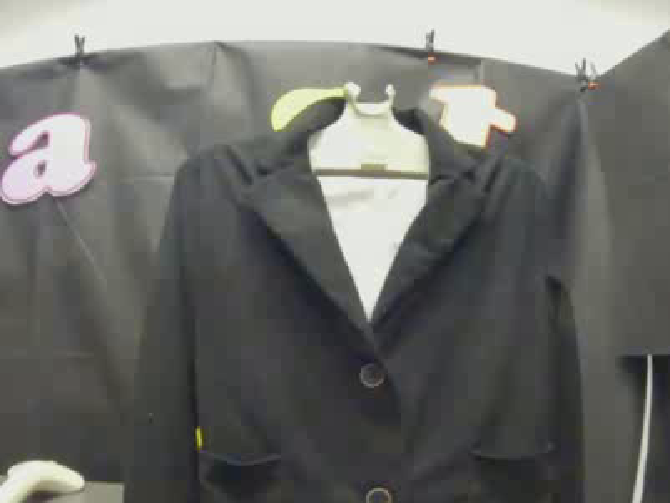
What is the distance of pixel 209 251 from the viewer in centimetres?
50.3

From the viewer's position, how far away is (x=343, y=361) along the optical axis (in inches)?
17.98

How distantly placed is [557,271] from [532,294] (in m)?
0.056

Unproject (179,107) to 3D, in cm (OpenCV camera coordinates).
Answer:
(-29.4, -34.1, 102.3)

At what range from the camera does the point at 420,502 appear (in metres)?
0.413

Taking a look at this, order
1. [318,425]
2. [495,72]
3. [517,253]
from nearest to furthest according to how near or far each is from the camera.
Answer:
[318,425]
[517,253]
[495,72]

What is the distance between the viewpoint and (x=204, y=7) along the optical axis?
113.6 cm

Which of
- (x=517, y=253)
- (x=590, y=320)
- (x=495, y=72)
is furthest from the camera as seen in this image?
(x=495, y=72)

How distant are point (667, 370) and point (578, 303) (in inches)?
9.28

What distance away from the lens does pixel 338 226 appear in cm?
52.7

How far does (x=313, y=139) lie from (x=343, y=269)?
0.195 meters

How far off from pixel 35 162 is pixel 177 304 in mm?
701

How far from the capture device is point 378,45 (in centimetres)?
115.4

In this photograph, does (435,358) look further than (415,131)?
No

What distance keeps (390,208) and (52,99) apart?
33.38 inches

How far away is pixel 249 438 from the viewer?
0.419 meters

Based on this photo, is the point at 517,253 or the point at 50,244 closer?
the point at 517,253

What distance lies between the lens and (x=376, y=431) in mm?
431

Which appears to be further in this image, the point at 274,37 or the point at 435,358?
the point at 274,37

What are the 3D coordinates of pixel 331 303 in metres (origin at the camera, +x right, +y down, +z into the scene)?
(-0.003, 0.050, 0.465)

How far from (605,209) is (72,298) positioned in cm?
109.4

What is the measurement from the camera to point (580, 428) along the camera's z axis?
1.760 ft

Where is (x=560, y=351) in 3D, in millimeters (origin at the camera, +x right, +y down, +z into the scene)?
(231, 106, 519)
